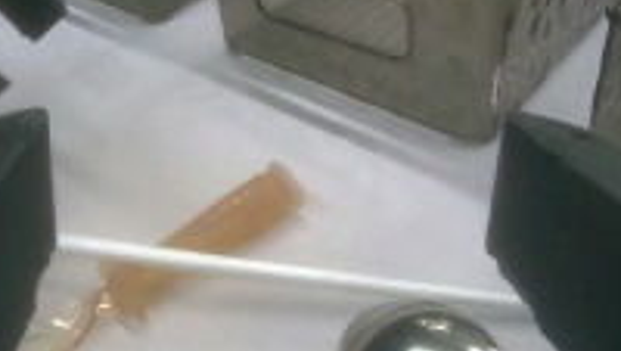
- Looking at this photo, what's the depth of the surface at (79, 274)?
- around 9.9 in
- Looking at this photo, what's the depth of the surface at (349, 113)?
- around 12.3 in
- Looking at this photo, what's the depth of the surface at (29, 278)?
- around 3.3 in
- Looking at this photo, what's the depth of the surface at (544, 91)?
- around 12.4 in
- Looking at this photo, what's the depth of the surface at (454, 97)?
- around 11.0 in
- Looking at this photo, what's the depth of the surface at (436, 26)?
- around 10.3 in
